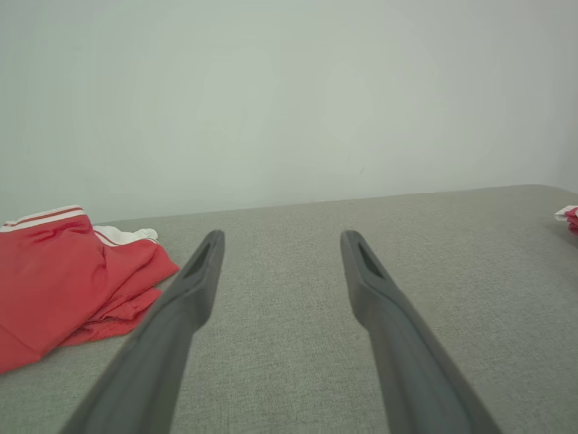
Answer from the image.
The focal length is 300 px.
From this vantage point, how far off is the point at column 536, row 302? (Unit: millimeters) 299 mm
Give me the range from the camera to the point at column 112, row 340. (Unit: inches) 10 in
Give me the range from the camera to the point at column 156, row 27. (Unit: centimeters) 47 cm
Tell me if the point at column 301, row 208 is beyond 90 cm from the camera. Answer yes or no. No
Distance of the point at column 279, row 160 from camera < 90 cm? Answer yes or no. Yes
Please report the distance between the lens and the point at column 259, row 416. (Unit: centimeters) 21 cm
